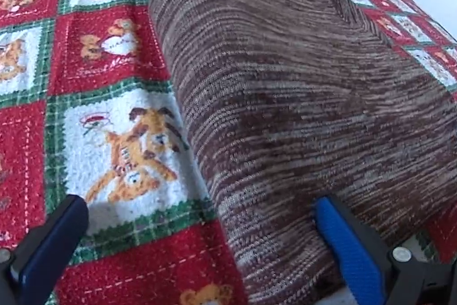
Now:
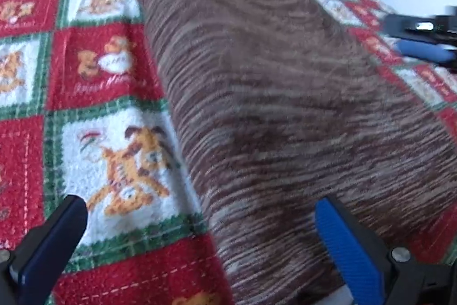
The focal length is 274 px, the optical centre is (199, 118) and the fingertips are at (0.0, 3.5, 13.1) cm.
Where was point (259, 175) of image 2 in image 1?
[270, 158]
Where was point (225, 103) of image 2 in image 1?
[230, 81]
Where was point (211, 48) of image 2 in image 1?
[215, 24]
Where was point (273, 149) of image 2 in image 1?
[285, 129]
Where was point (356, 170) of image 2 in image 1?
[377, 149]
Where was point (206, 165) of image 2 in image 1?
[212, 148]
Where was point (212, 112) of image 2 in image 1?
[216, 90]
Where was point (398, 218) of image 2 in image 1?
[418, 199]
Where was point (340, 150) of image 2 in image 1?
[360, 129]
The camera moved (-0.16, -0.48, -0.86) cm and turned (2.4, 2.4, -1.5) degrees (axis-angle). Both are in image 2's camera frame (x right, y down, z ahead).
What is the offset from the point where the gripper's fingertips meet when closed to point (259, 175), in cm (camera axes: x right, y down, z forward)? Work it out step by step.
In image 1: (270, 158)
Lens distortion: small
Without the rotation = (270, 158) rotated by (-2.4, -2.4, 1.5) degrees = (257, 171)
Shift in y = 171 - 175 = -4 px, too small to triangulate
Depth ≈ 11.0 cm
Right of the camera = (x - centre x) × depth / focal length = (259 - 199) × 11.0 / 274 = 2.4 cm
Down from the camera = (y - centre y) × depth / focal length = (175 - 118) × 11.0 / 274 = 2.3 cm
Offset = (right, down, depth) - fingertips = (2.4, 2.3, 11.0) - (0.0, 3.5, 13.1) = (2.4, -1.2, -2.1) cm
Between the fingers? maybe
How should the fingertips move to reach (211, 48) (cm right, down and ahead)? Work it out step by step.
In image 1: (215, 24)
Lens distortion: too large to triangulate
Depth ≈ 15.0 cm
Right of the camera = (x - centre x) × depth / focal length = (211 - 199) × 15.0 / 274 = 0.7 cm
Down from the camera = (y - centre y) × depth / focal length = (48 - 118) × 15.0 / 274 = -3.8 cm
Offset = (right, down, depth) - fingertips = (0.7, -3.8, 15.0) - (0.0, 3.5, 13.1) = (0.7, -7.3, 1.9) cm
Between the fingers? no
